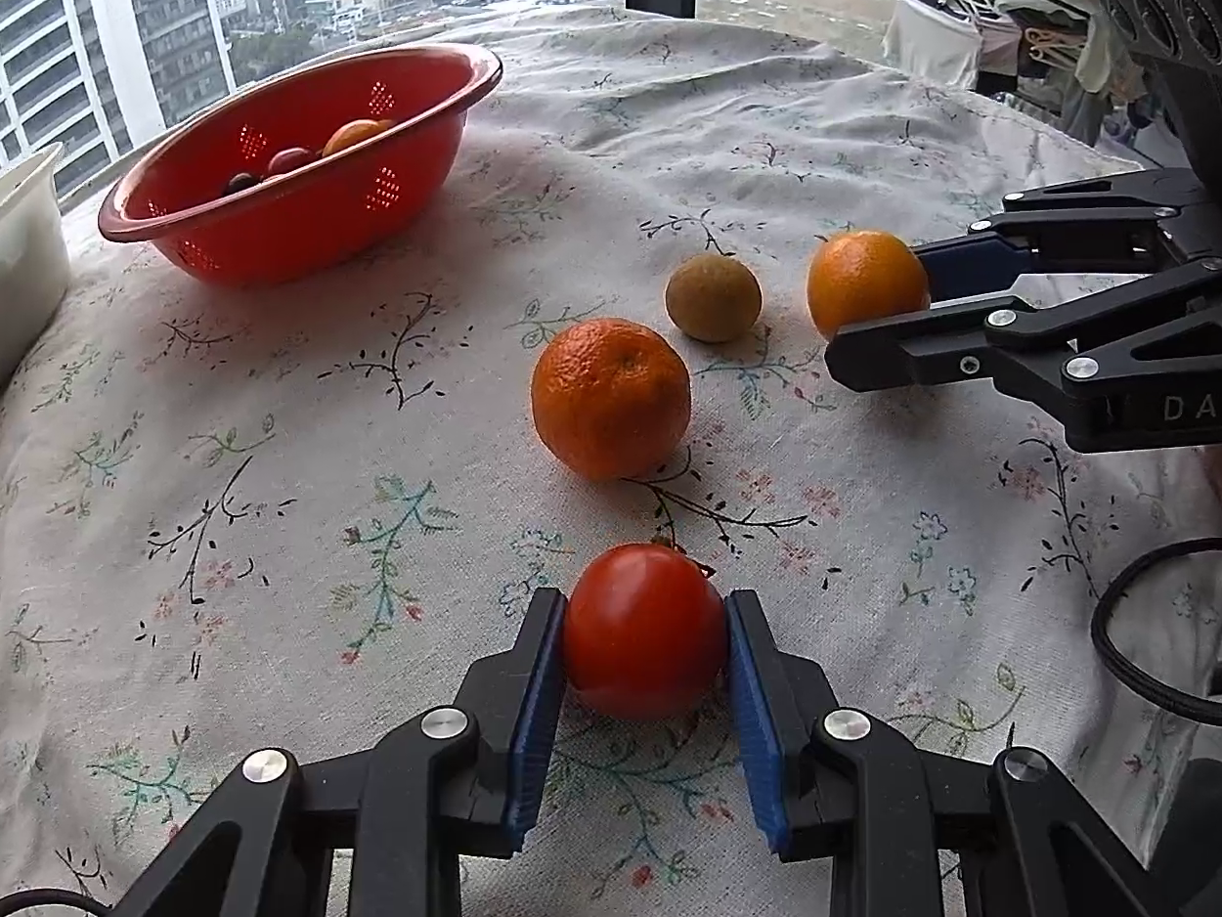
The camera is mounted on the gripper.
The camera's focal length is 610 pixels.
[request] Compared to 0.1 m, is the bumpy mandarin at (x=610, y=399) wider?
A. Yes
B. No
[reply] B. No
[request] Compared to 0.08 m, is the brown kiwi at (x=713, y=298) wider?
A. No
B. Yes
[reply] A. No
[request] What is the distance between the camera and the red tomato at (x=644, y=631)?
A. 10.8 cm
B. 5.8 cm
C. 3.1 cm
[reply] A. 10.8 cm
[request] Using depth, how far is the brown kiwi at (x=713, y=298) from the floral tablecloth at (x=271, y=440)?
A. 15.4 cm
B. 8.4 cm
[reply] A. 15.4 cm
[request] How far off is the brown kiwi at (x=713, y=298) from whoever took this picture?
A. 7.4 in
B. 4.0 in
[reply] A. 7.4 in
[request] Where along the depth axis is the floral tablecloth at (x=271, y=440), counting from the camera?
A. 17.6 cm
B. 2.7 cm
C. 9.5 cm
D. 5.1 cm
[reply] A. 17.6 cm
